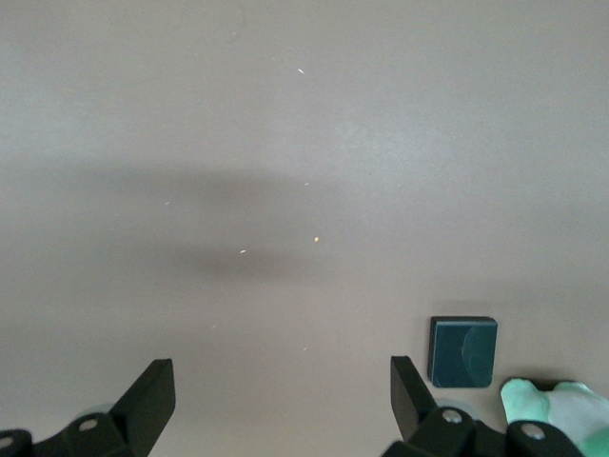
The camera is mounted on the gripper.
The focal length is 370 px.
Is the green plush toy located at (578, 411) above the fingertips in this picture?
no
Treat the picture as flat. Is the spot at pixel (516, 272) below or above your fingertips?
above
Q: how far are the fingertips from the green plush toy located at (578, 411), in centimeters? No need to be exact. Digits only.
36
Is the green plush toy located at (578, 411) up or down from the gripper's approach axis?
down
